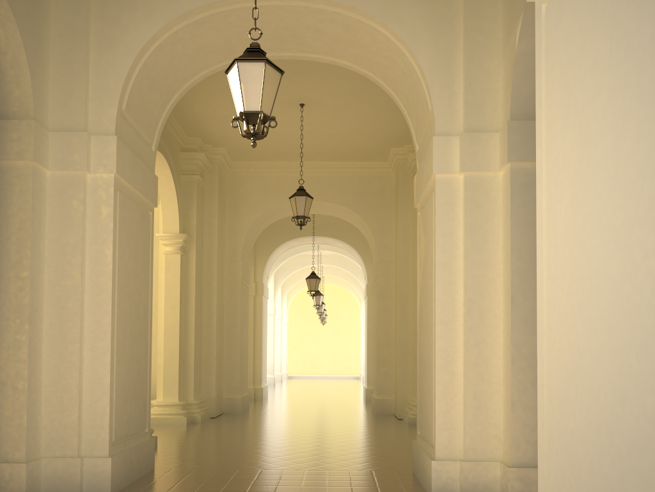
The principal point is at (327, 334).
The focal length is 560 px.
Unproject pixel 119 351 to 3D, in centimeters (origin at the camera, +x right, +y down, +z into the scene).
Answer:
(-241, 18, 649)

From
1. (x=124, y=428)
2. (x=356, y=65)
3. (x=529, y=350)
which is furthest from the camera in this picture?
(x=356, y=65)

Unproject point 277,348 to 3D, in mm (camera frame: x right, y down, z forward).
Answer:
(-2876, 725, 32082)

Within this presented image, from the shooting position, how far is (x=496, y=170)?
610cm

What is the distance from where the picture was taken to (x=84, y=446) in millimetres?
6189

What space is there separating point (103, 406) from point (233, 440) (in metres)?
4.18

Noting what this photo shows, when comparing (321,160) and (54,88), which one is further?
(321,160)

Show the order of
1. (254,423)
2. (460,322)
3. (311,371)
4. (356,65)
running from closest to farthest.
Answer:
1. (460,322)
2. (356,65)
3. (254,423)
4. (311,371)

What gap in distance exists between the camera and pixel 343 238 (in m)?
19.3

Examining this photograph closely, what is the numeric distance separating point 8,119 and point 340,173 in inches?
388

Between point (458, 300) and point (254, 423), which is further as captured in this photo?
point (254, 423)

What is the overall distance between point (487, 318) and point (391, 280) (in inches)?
344

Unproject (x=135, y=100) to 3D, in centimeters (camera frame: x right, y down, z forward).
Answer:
(-230, -281, 673)

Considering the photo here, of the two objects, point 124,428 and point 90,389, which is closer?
point 90,389

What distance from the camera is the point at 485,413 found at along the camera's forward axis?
6045 millimetres

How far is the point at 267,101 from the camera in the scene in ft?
15.2

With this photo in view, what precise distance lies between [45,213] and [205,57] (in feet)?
9.73

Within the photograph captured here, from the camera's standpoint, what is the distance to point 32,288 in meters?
5.90

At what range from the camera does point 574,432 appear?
2.60 meters

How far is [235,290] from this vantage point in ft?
48.5

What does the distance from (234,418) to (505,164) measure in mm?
9521

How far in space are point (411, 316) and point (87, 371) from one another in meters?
8.80

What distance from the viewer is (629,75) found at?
6.99ft
